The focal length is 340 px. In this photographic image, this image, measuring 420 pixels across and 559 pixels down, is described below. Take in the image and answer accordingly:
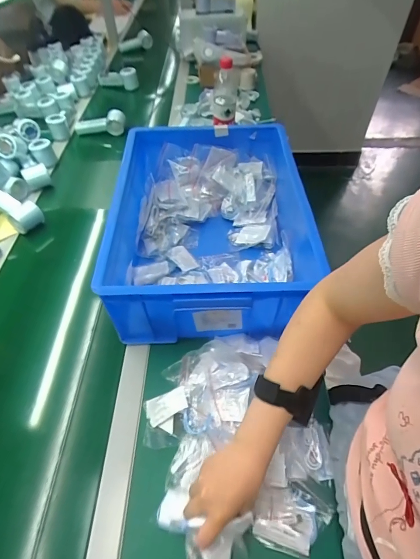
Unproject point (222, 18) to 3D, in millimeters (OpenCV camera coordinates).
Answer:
(44, -918, 1200)

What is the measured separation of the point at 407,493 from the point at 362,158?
2.573 m

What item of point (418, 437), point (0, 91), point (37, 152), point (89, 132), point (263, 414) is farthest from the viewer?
point (0, 91)

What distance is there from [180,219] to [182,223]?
0.036ft

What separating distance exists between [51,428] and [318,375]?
0.898m

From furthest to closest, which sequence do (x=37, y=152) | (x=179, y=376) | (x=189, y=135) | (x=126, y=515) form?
(x=37, y=152)
(x=189, y=135)
(x=179, y=376)
(x=126, y=515)

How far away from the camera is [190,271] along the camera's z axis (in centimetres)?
69.2

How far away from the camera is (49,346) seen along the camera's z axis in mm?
1059

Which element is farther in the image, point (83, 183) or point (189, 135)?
point (83, 183)

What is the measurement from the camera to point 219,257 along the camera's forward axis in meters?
0.725

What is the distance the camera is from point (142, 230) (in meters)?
0.730

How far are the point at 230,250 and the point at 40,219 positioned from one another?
0.441 metres

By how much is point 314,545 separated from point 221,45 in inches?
57.67

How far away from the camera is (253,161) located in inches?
30.62

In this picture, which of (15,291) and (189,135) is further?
(15,291)

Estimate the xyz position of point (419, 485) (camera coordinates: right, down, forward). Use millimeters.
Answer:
(127, 124, 206)

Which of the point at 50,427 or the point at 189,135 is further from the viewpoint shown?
the point at 50,427

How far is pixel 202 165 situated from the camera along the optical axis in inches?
31.40

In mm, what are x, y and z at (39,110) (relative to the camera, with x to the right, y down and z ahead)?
(-534, -531, 1067)

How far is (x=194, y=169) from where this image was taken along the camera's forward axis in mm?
802

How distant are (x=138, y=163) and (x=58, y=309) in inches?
22.66

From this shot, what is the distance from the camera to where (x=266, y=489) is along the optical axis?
44.9 cm

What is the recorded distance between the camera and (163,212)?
746mm
